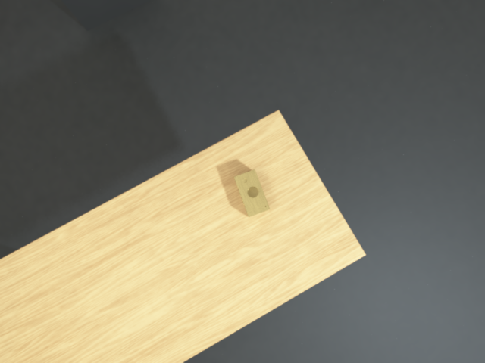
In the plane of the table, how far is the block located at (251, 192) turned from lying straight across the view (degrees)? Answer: 70
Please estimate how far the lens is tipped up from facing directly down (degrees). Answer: 7
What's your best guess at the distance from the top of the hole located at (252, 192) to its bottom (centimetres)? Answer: 2
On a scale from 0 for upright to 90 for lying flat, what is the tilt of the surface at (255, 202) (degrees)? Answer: 90
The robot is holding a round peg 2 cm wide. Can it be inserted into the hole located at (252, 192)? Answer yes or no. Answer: yes
